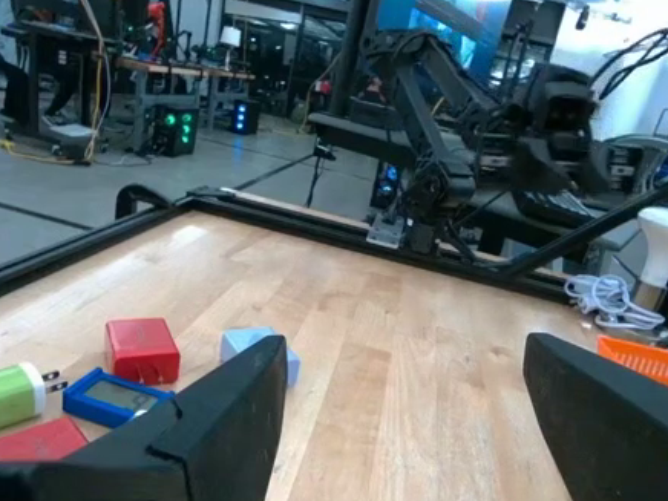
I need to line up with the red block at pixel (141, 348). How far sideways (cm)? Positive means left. 17.1
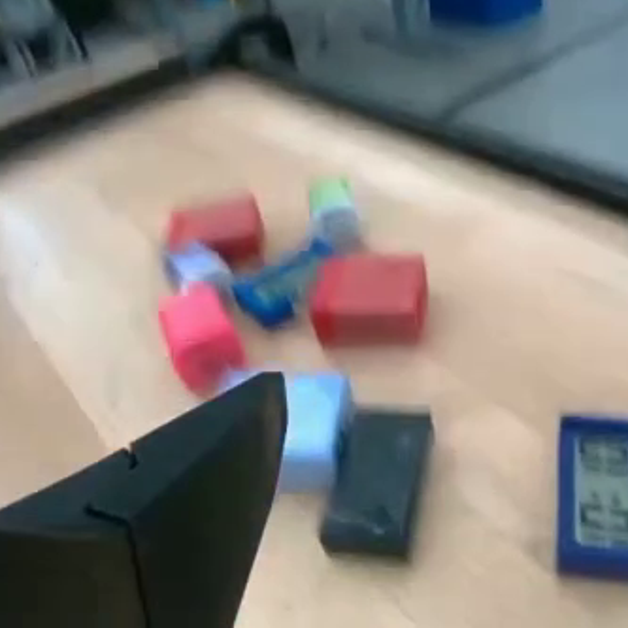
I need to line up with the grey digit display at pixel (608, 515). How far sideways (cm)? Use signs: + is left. -6.4
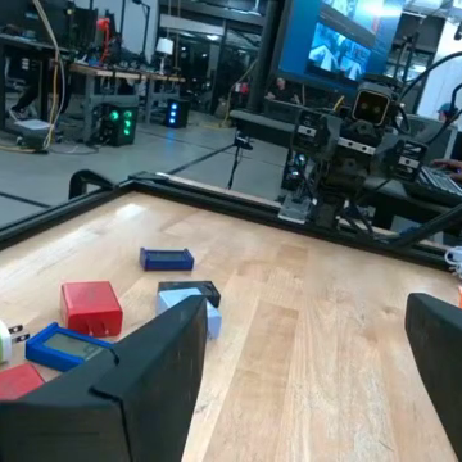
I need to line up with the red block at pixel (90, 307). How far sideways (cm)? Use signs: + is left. 16.6
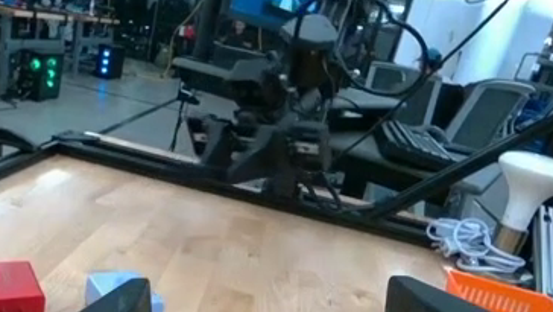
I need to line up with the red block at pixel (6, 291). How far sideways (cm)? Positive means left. 17.1
